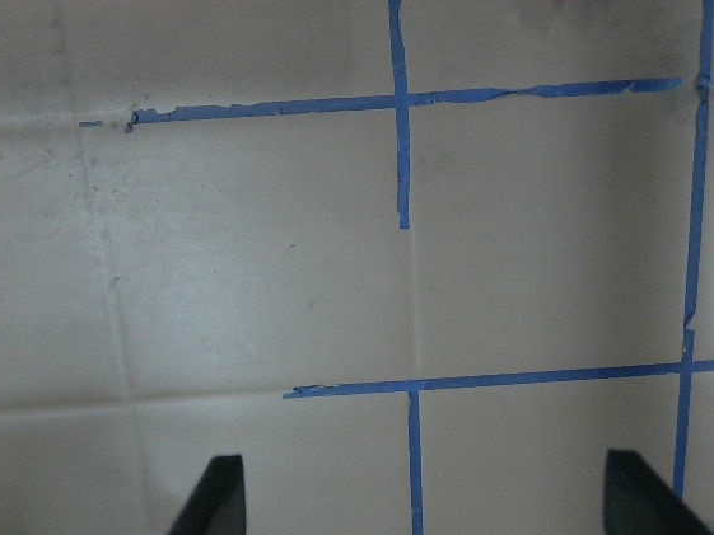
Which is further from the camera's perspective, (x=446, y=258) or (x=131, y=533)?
(x=131, y=533)

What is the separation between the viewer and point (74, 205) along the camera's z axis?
1.577 ft

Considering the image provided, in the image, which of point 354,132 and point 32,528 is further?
point 32,528

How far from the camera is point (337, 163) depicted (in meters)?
0.470

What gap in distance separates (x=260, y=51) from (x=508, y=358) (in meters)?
0.323

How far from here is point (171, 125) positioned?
0.465 meters

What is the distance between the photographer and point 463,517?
54.4cm

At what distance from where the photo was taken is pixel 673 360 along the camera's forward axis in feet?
1.662

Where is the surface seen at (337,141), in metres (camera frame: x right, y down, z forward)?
(-0.015, -0.100, 0.467)

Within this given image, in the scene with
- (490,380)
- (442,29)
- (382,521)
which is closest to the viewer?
(442,29)

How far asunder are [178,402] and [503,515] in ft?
1.015

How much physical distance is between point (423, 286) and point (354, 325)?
67mm

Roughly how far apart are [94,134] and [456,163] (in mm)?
285

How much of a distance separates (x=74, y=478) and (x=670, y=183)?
57.0 centimetres

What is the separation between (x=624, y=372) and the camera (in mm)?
509

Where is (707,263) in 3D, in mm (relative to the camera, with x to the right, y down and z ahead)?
(293, -3, 486)

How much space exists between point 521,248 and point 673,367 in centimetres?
17.6

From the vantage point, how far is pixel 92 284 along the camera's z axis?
0.496 metres

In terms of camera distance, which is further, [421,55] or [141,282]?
[141,282]

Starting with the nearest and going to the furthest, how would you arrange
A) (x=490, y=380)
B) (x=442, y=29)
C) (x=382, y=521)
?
(x=442, y=29), (x=490, y=380), (x=382, y=521)

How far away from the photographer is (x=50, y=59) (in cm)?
45.5

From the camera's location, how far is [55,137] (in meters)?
0.469

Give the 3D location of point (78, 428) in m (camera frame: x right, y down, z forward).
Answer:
(-0.242, 0.141, 0.526)
